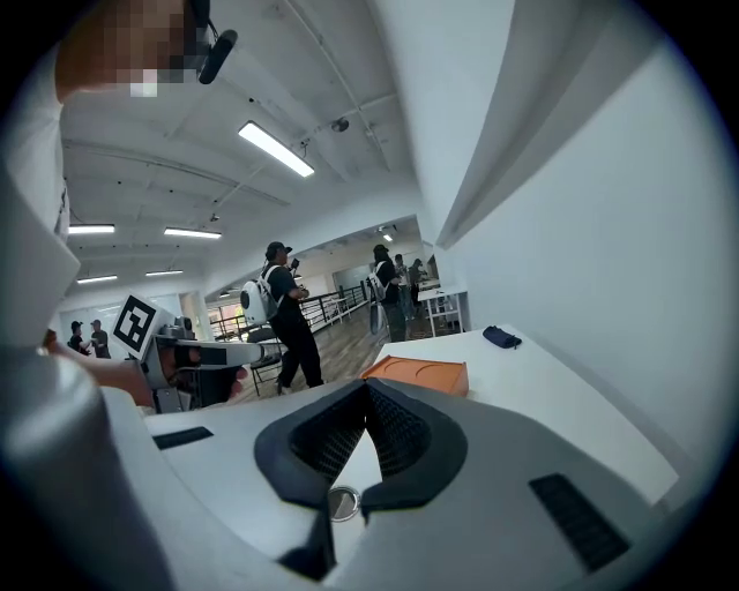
Q1. Does the gap between the lens and the spot at pixel 412,141 exceed 4 meters?
A1. no

Q2. Looking at this photo, what's the depth of the spot at pixel 311,159?
A2. roughly 2.49 meters

Q3. How far is the spot at pixel 222,303 from the spot at pixel 412,141?
A3. roughly 6.51 meters

Q4. what depth is the spot at pixel 462,344 at
A4. roughly 0.64 meters

Q5. Estimate the real-world distance between the spot at pixel 346,242 and the spot at pixel 397,358.
A5. roughly 4.25 meters

